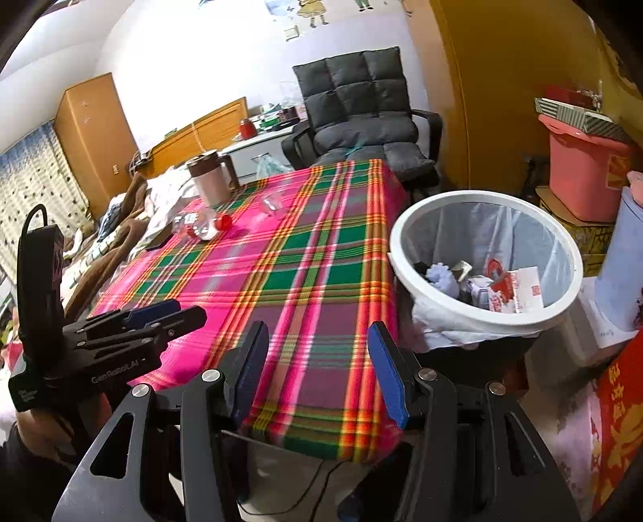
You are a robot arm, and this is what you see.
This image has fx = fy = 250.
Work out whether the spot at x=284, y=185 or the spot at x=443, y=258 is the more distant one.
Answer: spot at x=284, y=185
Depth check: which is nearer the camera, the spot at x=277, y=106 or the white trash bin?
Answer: white trash bin
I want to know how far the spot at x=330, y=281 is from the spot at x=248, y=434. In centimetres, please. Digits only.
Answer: 16.6
